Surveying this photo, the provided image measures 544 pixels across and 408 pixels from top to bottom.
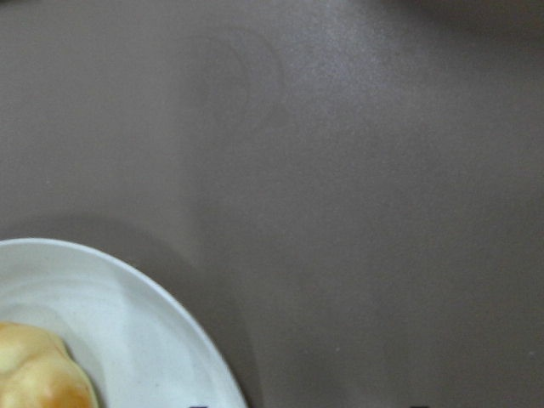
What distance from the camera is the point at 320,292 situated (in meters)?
0.16

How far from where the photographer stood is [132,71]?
19.2cm

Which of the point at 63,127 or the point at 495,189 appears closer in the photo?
the point at 495,189

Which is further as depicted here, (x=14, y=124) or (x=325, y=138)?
(x=14, y=124)

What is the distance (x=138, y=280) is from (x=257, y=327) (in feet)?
0.18

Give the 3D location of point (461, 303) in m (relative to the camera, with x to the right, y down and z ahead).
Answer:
(0.074, 0.040, 0.154)

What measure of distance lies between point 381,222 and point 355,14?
93 millimetres

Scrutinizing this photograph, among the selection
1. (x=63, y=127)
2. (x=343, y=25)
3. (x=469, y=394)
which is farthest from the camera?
(x=63, y=127)

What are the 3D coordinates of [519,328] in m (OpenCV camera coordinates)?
(0.094, 0.048, 0.149)

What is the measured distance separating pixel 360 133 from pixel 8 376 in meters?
0.18

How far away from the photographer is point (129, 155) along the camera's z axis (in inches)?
7.39

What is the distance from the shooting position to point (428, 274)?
0.516ft

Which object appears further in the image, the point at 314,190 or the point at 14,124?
the point at 14,124

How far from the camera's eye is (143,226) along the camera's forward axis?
0.18 m

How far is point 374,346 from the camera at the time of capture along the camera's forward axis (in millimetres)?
158

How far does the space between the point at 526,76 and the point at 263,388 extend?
0.17 m

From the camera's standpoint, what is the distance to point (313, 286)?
0.542 ft

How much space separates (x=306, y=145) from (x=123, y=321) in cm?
11.2

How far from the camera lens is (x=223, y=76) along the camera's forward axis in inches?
7.21

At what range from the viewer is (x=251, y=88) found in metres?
0.18

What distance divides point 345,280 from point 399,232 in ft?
0.10

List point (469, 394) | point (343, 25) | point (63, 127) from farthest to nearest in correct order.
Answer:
point (63, 127), point (343, 25), point (469, 394)

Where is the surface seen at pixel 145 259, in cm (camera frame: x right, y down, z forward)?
(-5.9, 2.6, 18.1)
